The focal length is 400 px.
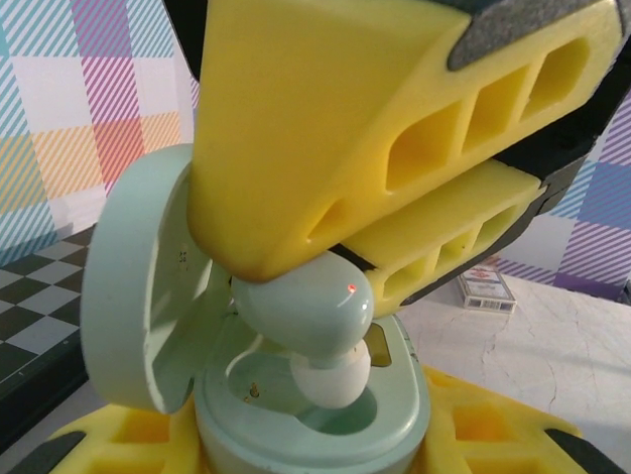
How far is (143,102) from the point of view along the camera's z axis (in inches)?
24.86

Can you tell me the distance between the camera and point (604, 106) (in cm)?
8.2

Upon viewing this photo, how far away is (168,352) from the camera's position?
6.0cm

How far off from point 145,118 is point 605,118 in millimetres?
676

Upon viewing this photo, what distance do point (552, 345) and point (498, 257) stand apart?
235 mm

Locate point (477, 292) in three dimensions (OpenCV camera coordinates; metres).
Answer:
(0.201, 0.069, 0.492)

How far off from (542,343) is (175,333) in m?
0.478

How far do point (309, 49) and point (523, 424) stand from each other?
6.3 cm

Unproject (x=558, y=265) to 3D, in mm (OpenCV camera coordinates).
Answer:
(380, 45, 618)

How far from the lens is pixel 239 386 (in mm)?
60

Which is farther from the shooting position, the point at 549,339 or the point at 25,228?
the point at 25,228

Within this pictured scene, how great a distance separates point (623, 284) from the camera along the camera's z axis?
0.591m

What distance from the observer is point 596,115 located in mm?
84

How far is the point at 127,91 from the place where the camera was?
0.599 m

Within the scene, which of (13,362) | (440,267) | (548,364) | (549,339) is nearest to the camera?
(440,267)

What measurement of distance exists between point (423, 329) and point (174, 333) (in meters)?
0.423

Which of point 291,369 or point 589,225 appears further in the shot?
point 589,225

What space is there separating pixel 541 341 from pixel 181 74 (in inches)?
26.92

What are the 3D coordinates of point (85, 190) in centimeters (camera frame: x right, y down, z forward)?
(-33.6, -6.8, 56.8)

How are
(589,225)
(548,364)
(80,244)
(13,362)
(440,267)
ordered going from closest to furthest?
(440,267) → (13,362) → (548,364) → (80,244) → (589,225)

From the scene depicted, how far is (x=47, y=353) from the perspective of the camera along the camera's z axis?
31.9 cm

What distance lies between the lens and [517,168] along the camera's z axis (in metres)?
0.079

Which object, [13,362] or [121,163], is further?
[121,163]
